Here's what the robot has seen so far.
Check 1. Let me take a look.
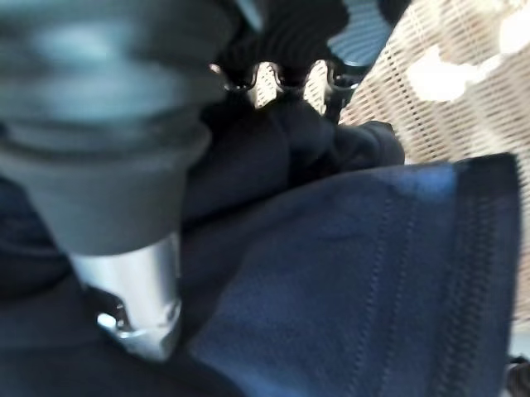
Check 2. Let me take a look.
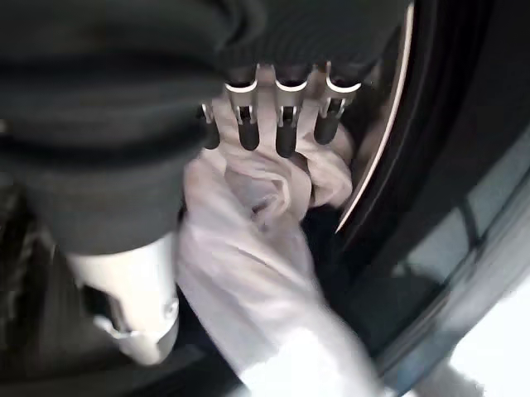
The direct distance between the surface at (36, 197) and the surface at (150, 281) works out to 4.4 centimeters.
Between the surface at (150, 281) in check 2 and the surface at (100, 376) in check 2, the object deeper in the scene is the surface at (100, 376) in check 2.
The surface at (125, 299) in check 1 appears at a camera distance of 6.0 centimeters.
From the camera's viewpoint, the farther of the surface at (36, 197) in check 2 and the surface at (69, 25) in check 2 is the surface at (36, 197) in check 2.
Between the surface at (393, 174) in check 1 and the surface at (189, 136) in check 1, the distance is 6.0 centimeters.
